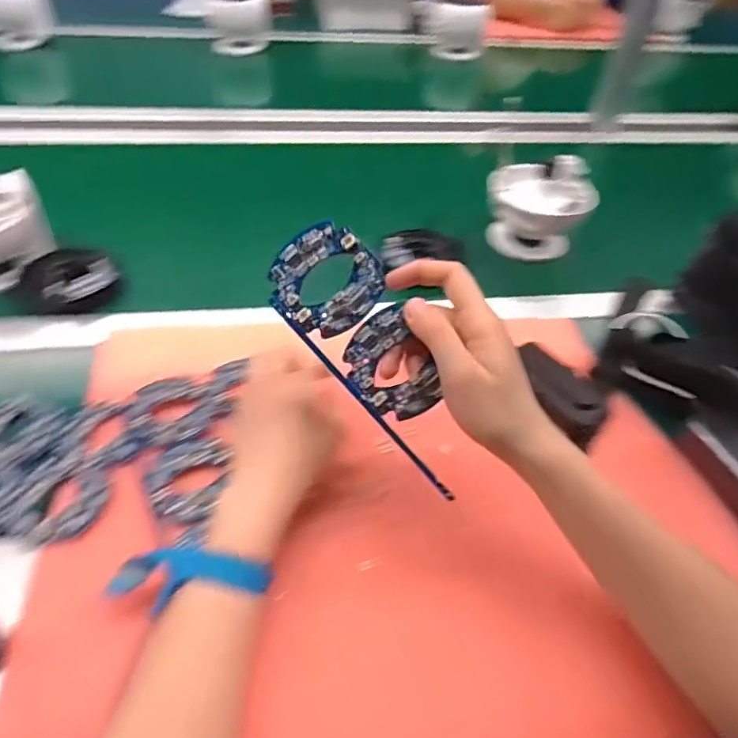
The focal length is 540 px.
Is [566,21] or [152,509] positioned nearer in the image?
[152,509]

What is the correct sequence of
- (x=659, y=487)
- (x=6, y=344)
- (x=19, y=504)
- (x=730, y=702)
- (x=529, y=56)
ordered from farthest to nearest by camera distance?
(x=529, y=56), (x=6, y=344), (x=659, y=487), (x=19, y=504), (x=730, y=702)

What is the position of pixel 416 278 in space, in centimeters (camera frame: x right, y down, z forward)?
(3.0, -5.7, 33.5)

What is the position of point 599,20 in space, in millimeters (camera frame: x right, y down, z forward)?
(523, -787, 1201)

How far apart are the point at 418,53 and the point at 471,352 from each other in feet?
4.279

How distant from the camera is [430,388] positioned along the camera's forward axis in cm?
33.4

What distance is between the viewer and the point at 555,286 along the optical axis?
137.1 centimetres

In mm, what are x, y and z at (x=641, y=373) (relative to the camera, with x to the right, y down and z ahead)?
(253, 4, 498)

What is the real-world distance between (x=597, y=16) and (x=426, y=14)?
38.9 cm

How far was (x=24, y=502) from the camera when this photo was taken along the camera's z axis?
38.3cm

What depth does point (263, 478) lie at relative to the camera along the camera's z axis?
0.362m

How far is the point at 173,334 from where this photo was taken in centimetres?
53.9

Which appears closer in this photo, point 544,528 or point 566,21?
point 544,528

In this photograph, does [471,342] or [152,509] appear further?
[152,509]

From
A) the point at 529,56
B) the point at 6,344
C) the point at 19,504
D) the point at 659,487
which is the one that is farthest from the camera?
the point at 529,56

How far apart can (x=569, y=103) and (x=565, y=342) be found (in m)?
0.909

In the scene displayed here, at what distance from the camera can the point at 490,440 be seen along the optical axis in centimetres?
31.5

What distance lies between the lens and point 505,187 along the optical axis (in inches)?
26.22

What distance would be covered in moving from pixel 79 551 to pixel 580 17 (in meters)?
1.463

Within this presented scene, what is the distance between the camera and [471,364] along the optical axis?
307mm

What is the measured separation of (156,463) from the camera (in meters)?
0.418

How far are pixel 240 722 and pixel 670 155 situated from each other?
3.675 feet

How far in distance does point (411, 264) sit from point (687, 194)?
91.1cm
